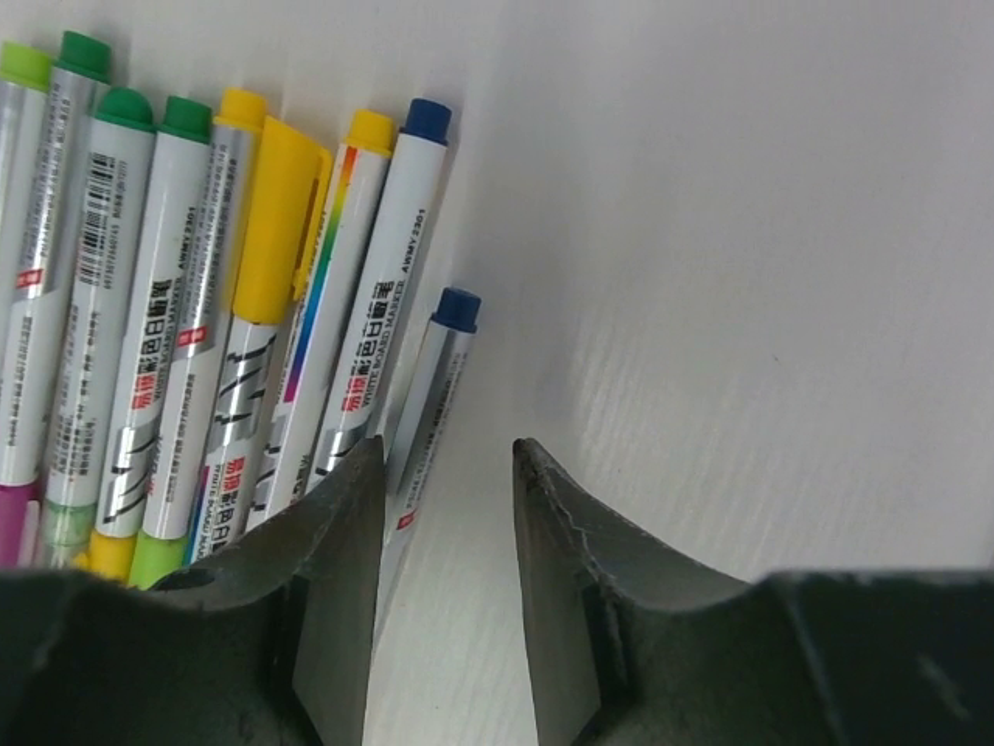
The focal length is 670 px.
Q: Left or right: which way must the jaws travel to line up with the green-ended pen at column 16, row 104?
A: left
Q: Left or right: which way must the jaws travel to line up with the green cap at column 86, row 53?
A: left
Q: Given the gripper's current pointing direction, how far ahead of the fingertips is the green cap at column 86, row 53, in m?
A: 0.053 meters
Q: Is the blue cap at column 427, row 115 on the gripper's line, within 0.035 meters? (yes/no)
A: no
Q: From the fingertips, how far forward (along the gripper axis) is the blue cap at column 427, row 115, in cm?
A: 4.5 centimeters
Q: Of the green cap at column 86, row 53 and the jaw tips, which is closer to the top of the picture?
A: the green cap at column 86, row 53
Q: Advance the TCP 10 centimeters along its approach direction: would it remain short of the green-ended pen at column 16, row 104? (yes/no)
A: no
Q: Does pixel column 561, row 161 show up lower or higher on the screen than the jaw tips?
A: higher
